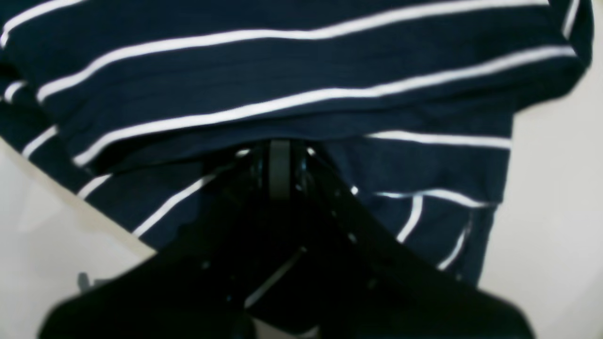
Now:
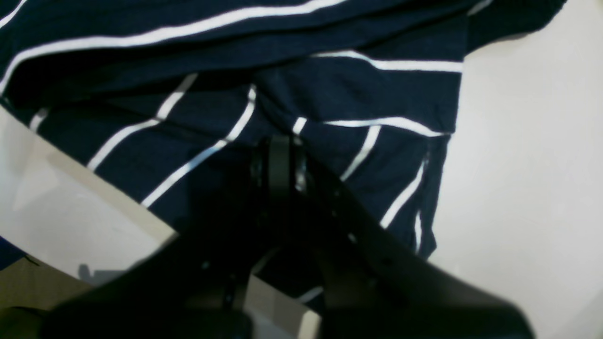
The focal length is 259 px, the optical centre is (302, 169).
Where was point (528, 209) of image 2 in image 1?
hidden
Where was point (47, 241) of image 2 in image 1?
out of view
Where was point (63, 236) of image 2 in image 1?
out of view
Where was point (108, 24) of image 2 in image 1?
moved
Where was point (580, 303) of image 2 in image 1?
out of view
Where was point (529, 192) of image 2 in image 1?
hidden
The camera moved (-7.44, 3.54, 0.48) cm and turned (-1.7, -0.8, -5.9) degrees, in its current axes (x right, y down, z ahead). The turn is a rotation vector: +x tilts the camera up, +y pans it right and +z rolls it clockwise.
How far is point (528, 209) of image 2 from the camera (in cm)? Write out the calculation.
In image 1: hidden, so can't triangulate
Estimated depth ≈ 13.8 cm
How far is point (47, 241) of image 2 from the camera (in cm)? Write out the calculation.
In image 1: out of view, so can't triangulate
Estimated depth ≈ 12.3 cm
